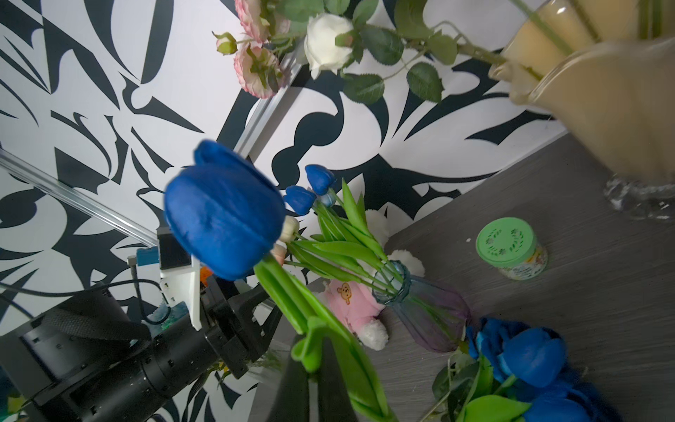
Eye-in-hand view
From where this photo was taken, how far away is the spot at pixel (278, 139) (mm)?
513
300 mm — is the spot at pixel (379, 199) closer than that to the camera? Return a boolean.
false
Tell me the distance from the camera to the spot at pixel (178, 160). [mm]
583
